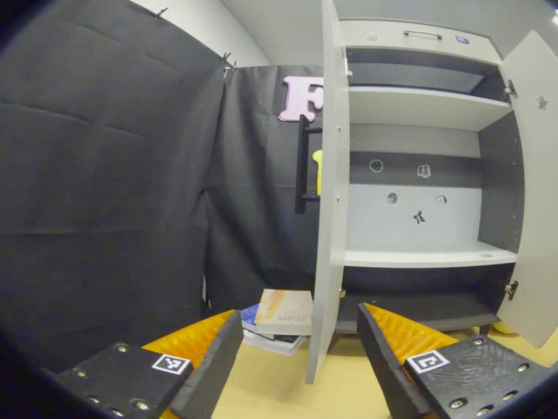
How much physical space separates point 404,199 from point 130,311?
1.142 m

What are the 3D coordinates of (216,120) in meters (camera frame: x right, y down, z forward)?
(-0.358, -0.554, 1.184)

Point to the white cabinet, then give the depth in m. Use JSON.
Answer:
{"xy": [424, 220], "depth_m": 0.714}

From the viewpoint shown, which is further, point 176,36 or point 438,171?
point 176,36

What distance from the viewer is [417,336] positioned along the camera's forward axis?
93 mm

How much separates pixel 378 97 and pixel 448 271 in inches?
27.19

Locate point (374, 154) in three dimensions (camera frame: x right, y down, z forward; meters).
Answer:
(0.342, -0.221, 0.764)

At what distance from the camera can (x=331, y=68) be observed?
0.246 metres

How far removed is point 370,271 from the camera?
723 millimetres

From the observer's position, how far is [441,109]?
513 millimetres

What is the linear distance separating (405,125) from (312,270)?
795 mm

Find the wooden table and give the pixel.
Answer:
(278, 401)

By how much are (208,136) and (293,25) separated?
2.234 m

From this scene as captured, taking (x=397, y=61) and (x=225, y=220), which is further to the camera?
(x=225, y=220)

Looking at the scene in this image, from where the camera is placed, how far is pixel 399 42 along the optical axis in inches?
16.92

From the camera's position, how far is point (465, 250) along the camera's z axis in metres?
0.542

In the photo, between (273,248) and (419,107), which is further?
(273,248)

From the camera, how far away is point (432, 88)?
620 millimetres

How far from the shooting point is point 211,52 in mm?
1086
